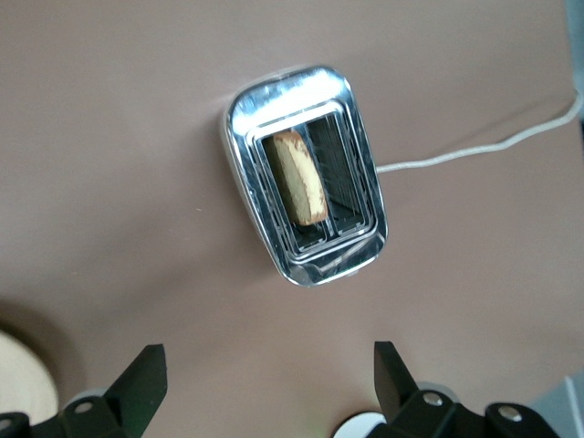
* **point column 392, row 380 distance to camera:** 11.9 centimeters.
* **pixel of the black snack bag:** Black snack bag not visible.
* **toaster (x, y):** column 247, row 174
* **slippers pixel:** No slippers visible.
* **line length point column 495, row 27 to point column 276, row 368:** 71.8 centimeters.
